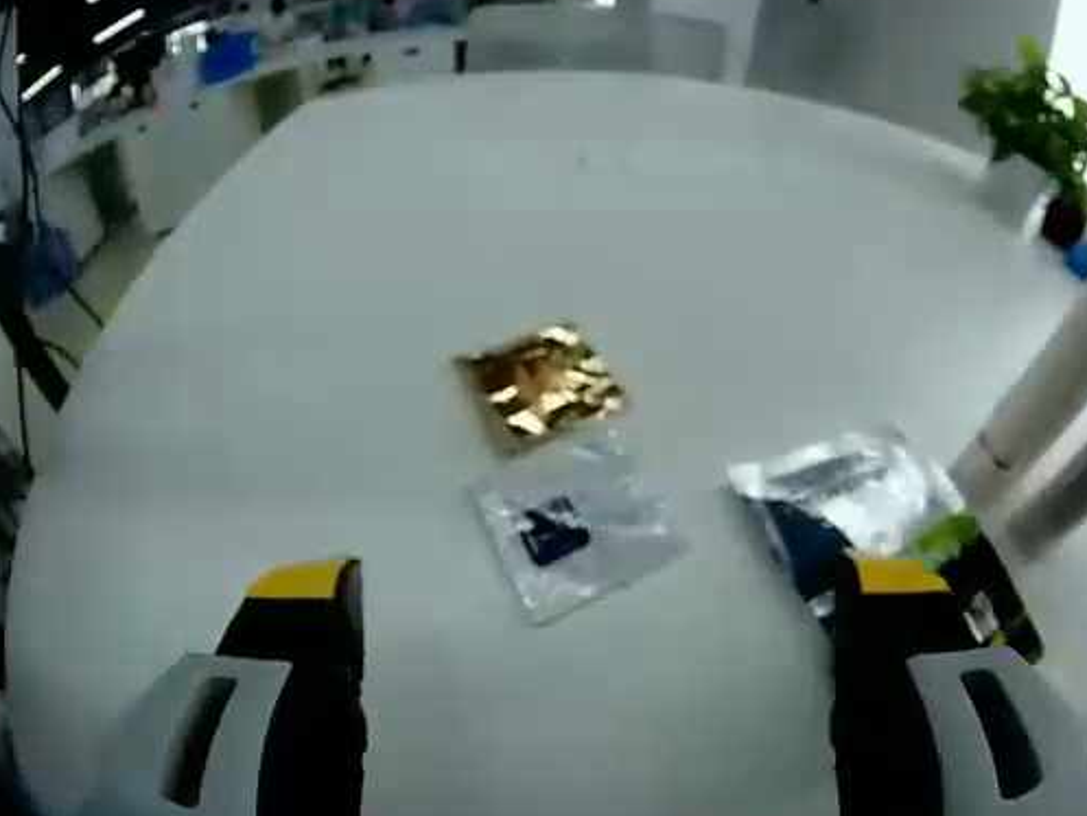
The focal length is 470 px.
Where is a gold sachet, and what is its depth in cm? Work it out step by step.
Position in the image: (539, 383)
Edge pixels: (479, 408), (600, 359)
Span in the image = sqrt((600 - 479)^2 + (408 - 359)^2) = 131 px
Actual span: about 6.2 cm
Distance = focal length * actual span / span in the image = 470 * 6.2 / 131 = 22.2 cm
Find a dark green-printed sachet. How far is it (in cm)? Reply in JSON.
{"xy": [867, 504], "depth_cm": 16.6}
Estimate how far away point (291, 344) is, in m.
0.220
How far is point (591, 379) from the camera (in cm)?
21.5
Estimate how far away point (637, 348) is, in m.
0.231
